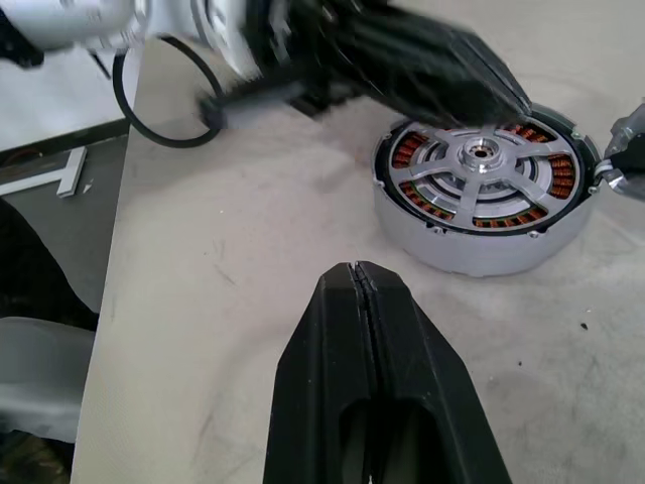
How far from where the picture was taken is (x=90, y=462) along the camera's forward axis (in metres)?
0.151

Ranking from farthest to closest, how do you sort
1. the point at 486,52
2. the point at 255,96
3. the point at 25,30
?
the point at 25,30, the point at 255,96, the point at 486,52

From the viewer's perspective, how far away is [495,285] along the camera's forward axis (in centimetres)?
16.6

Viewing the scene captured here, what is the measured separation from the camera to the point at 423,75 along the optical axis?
11.6 cm

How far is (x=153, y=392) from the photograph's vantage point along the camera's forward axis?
0.539 ft

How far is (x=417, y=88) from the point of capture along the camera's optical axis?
0.392ft

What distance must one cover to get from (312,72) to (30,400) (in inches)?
16.09

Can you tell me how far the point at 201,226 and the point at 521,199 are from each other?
0.513ft

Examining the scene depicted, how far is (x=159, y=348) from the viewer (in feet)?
0.578

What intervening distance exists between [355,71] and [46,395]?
16.38 inches

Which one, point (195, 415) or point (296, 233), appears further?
point (296, 233)

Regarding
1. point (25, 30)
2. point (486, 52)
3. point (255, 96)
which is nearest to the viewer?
point (486, 52)

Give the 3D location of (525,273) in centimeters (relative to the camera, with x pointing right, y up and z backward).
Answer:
(8.7, -1.4, -16.7)

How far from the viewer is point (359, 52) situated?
0.419 feet

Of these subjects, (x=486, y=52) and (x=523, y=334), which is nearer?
(x=486, y=52)

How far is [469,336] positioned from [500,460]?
10.5 cm

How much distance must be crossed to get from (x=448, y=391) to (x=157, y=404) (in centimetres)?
13.8

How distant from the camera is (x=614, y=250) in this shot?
166 millimetres

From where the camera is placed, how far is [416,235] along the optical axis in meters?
0.166

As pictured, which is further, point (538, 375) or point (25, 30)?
point (25, 30)

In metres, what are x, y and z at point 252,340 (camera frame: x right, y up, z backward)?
(-0.028, -0.042, -0.170)

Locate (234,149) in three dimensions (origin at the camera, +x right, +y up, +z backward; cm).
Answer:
(-5.3, 5.8, -25.2)
